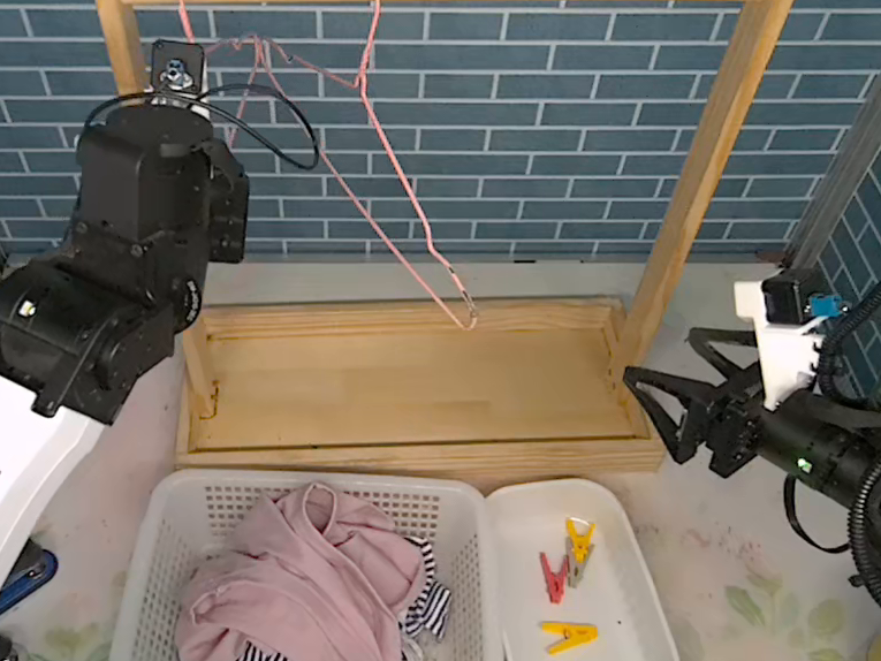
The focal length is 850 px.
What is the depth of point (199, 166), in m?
0.46
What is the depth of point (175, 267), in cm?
48.0
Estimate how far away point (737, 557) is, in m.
0.95
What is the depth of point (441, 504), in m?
0.89
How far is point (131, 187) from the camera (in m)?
0.43
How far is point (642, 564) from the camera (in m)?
0.87
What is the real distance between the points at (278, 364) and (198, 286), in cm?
63.1
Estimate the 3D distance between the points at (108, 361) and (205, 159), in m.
0.12
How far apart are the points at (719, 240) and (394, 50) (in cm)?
58.7
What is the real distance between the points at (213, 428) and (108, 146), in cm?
65.7
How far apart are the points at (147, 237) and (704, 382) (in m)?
0.39
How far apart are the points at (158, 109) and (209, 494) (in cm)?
51.9
